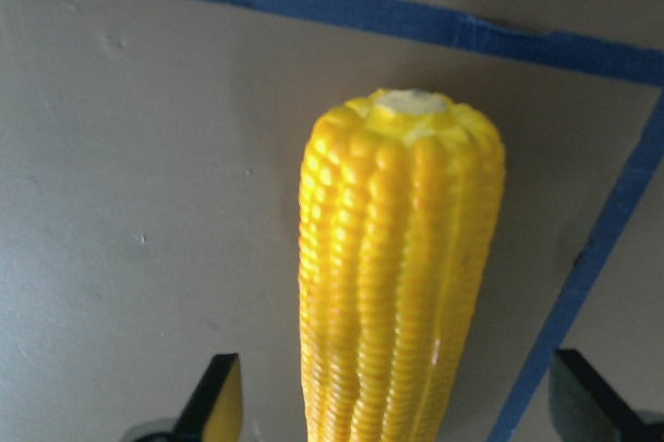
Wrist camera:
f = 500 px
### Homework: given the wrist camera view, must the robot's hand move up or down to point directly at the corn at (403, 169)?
Up, in its own frame.

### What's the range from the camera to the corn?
It's roughly 109 mm from the lens.

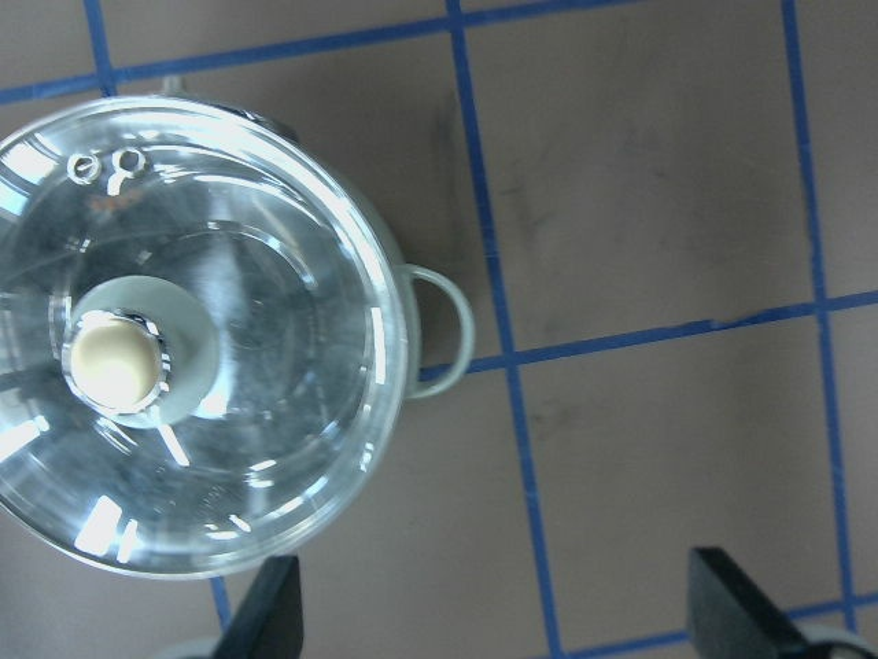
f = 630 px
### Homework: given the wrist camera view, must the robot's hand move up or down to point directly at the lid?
Up, in its own frame.

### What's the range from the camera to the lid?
It's roughly 310 mm from the lens.

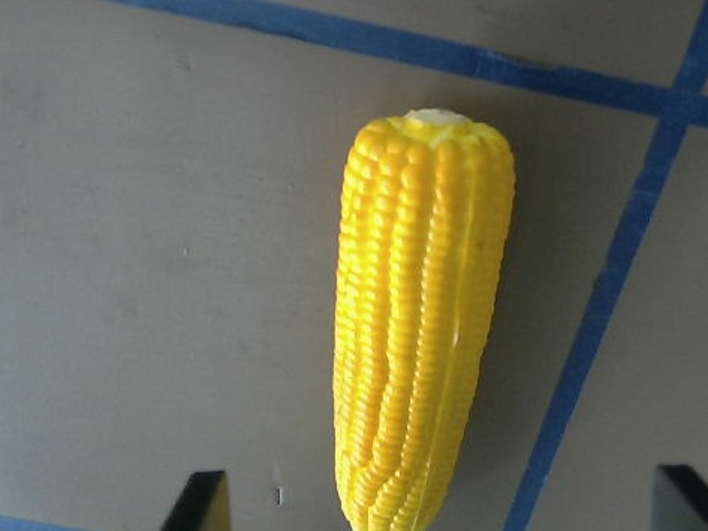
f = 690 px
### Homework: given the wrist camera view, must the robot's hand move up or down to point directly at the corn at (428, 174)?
Up, in its own frame.

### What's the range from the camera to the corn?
It's roughly 188 mm from the lens.

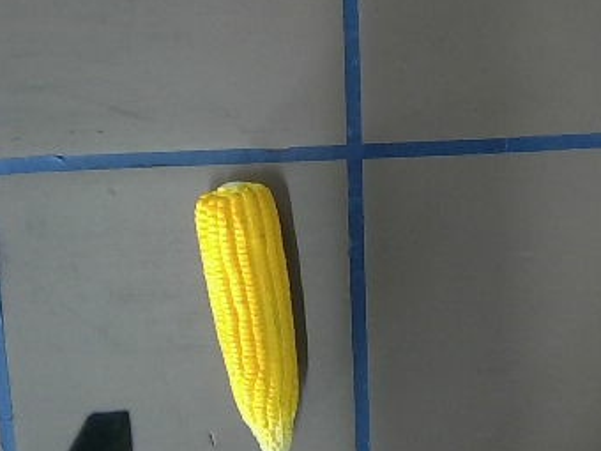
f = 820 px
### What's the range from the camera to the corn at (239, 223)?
It's roughly 486 mm from the lens.

